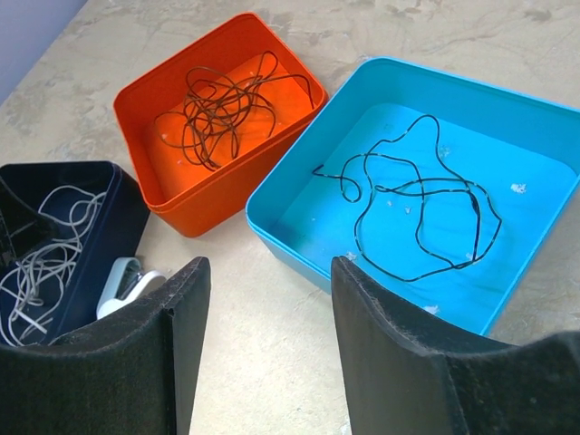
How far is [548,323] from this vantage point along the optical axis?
26.1cm

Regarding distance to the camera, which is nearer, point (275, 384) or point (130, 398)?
point (130, 398)

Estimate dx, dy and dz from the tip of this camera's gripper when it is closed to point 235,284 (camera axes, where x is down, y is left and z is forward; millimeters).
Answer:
(40, 40, 191)

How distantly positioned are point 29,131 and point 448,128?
55.3 cm

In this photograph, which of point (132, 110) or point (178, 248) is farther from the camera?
point (132, 110)

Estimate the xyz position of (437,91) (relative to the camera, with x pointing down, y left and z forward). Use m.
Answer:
(-0.103, -0.121, 0.329)

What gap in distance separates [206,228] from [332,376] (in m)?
0.175

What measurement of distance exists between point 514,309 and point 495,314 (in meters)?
0.065

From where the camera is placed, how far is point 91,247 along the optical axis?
1.107 ft

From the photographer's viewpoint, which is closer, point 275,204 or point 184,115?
point 275,204

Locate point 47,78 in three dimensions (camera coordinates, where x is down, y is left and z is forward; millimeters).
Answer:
(-220, 384, 606)

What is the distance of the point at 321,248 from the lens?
33.0 cm

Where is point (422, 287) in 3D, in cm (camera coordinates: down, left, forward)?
(5.2, -9.7, 29.2)

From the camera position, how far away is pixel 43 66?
627 millimetres

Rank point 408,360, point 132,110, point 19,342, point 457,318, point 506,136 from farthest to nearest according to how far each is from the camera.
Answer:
point 132,110 > point 19,342 > point 506,136 > point 457,318 > point 408,360

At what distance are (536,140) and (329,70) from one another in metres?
0.215

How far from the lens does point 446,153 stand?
1.105 feet

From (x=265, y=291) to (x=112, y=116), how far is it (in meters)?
0.337

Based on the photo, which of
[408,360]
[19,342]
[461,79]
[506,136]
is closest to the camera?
[408,360]

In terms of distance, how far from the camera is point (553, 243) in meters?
0.283

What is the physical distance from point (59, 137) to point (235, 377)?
41.8 centimetres

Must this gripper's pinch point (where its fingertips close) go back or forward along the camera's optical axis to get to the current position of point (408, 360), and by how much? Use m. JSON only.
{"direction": "back", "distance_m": 0.084}

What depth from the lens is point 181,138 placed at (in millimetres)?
441

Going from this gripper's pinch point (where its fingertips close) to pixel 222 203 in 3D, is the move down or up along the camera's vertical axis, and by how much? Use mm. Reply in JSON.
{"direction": "up", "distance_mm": 30}

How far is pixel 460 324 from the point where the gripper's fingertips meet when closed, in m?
0.185

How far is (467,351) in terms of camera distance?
0.203 feet

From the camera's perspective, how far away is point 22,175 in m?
0.438
